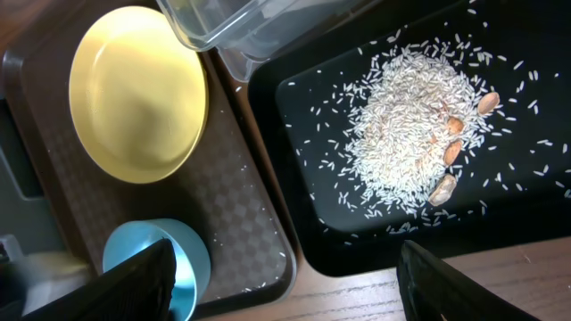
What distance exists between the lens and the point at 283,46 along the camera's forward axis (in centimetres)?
25.9

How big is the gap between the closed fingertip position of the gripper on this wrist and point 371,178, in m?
0.18

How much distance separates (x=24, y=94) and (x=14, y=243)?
7.65 inches

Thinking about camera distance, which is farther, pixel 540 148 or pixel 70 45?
pixel 70 45

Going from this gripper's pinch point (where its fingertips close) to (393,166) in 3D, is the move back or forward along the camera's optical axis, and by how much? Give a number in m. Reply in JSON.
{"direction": "forward", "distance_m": 0.152}

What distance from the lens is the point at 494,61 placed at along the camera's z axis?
0.21 m

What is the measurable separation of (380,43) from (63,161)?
40.7cm

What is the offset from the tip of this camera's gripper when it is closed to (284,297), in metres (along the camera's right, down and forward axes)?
(0.001, 0.104, 0.195)

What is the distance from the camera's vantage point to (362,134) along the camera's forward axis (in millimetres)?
253

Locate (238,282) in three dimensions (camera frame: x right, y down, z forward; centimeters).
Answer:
(-4.8, 13.4, 31.5)

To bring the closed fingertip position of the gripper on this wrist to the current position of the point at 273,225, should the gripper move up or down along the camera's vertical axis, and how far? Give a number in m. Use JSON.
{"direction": "down", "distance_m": 0.032}

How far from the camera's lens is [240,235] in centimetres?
30.6

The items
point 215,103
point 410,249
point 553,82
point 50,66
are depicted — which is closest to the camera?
point 410,249

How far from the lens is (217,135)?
0.985 ft

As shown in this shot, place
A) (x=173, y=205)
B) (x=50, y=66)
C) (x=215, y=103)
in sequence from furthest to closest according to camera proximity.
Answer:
(x=50, y=66), (x=173, y=205), (x=215, y=103)

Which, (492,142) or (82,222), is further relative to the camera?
(82,222)

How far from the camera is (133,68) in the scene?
321mm

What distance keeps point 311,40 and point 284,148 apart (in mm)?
98

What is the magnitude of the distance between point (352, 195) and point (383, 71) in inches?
4.34

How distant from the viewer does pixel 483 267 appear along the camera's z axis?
0.24 m

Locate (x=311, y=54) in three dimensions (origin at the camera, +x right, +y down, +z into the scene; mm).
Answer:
(25, -90, 249)

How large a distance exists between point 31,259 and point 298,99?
0.23 m

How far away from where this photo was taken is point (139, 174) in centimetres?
32.8

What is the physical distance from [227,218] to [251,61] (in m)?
0.16

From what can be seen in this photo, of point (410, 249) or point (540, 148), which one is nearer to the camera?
point (410, 249)

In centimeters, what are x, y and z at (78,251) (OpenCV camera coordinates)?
(-27.2, 12.2, 38.2)

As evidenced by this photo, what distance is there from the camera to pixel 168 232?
294 millimetres
